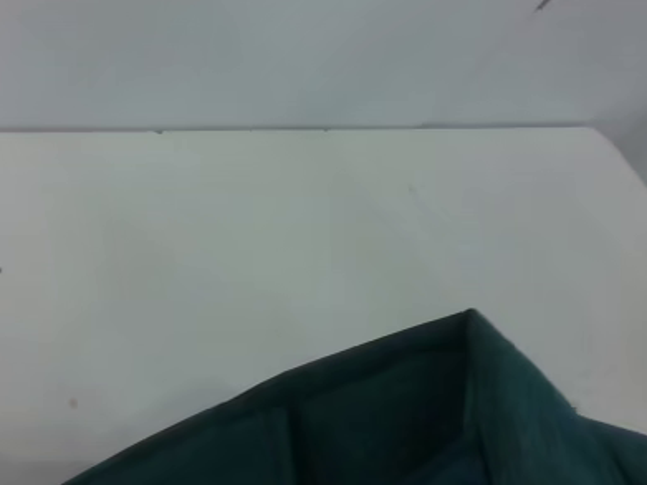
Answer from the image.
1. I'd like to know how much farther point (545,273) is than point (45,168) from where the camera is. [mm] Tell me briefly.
Depth-wise, point (545,273) exceeds point (45,168) by 221 mm.
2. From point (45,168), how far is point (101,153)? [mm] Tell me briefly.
Going straight from point (45,168) to point (101,153) covers 35 mm.
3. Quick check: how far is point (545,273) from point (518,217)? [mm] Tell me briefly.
The 3D distance between point (545,273) and point (518,217) comes to 46 mm.
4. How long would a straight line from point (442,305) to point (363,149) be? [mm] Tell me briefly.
The segment joining point (442,305) and point (363,149) has a length of 109 mm.
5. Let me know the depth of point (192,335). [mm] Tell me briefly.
The camera is separated from point (192,335) by 414 mm.
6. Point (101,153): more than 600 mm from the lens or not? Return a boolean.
false
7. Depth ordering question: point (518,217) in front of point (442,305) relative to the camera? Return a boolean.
false
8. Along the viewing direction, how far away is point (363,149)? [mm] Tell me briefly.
From where the picture was taken, point (363,149) is about 596 mm away.
